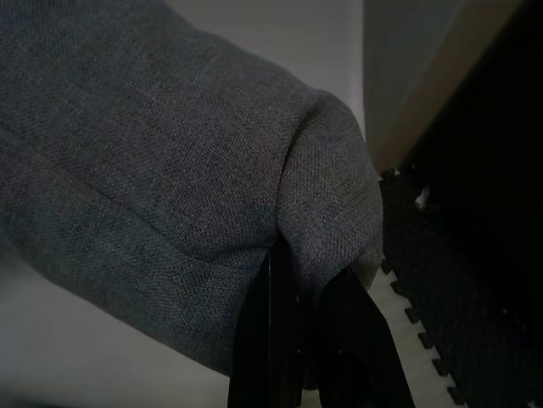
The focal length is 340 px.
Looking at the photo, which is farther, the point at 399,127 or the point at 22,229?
the point at 399,127

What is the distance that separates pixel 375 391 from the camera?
0.197 ft

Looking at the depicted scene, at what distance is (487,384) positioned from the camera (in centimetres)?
72.2

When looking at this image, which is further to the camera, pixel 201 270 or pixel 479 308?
pixel 479 308

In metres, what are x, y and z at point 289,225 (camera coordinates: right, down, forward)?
(0.005, 0.007, 0.091)

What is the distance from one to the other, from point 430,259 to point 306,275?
0.862m

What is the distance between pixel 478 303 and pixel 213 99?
0.909 metres

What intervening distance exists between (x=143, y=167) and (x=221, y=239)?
2.9cm

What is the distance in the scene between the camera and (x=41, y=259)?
10.4 cm

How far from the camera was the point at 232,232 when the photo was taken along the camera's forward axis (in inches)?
3.68

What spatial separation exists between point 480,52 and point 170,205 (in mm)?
671

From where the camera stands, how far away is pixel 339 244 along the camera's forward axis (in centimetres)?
8.4

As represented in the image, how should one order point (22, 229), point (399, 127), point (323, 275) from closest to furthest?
point (323, 275) → point (22, 229) → point (399, 127)

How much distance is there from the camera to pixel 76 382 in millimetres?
305

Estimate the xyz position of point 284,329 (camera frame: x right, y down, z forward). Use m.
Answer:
(0.003, 0.026, 0.069)

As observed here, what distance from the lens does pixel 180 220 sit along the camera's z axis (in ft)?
0.306

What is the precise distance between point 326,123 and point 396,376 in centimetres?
6.9

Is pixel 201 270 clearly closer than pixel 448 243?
Yes

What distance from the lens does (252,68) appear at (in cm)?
10.7

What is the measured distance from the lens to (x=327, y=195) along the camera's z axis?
0.090 meters

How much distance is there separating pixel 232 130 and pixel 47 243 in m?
0.064

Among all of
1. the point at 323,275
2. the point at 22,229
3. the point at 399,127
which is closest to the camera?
the point at 323,275

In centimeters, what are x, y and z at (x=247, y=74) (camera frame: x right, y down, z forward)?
(-0.7, -3.8, 10.4)
